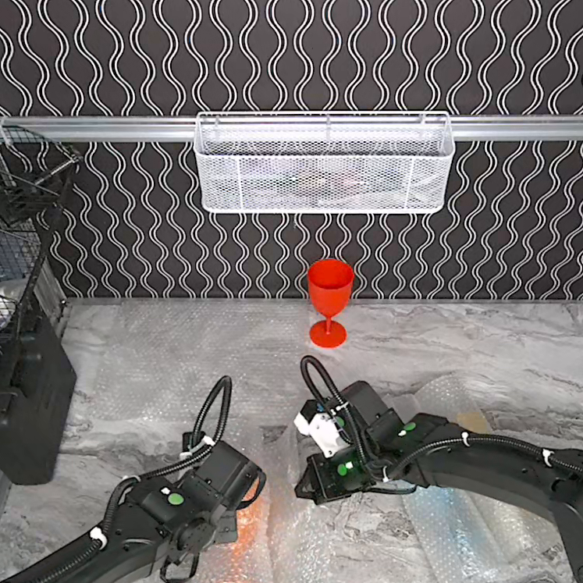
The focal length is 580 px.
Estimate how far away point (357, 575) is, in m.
0.88
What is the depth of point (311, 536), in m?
0.84
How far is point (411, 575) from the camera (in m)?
0.88
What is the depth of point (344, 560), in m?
0.89
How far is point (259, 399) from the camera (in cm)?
106.7
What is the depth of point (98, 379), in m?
1.08
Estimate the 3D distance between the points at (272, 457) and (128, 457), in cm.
25.1
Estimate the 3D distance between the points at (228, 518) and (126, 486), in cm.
19.0
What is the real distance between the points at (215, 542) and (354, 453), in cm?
21.5
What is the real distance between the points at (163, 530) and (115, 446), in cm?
49.5
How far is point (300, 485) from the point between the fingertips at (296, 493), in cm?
2.4
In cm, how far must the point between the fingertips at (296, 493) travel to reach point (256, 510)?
6.6
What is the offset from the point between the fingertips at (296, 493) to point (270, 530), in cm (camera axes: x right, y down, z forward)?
-3.9, 5.4, -0.6
